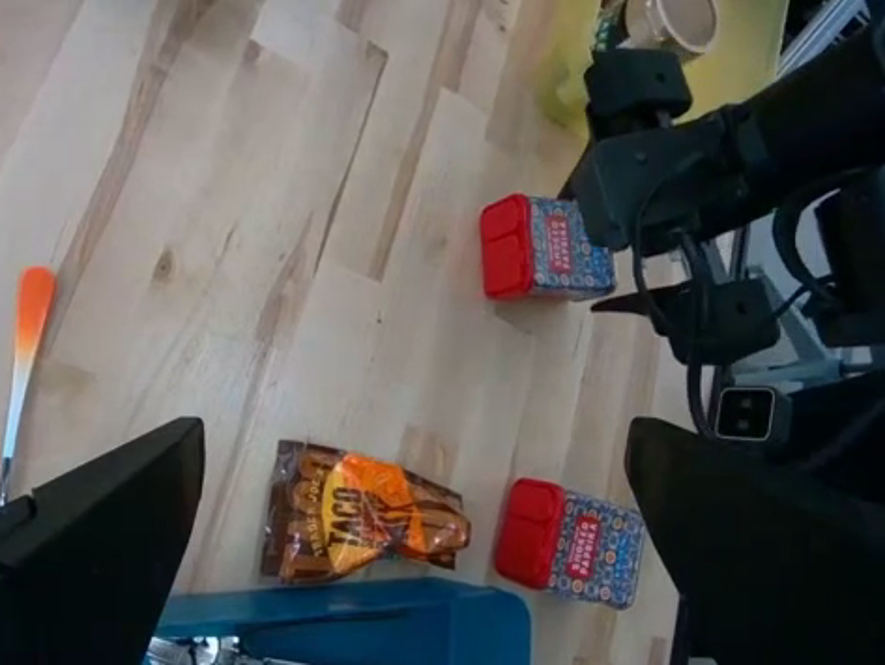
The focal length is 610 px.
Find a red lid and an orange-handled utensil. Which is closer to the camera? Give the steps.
Red lid: at (524, 551), depth: about 38.3 cm
Orange-handled utensil: at (34, 298), depth: about 30.5 cm
Comparison: 30.5 < 38.3
Closer to the camera: orange-handled utensil
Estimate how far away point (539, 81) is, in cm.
46.9
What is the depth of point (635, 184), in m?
0.296
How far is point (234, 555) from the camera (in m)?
0.336
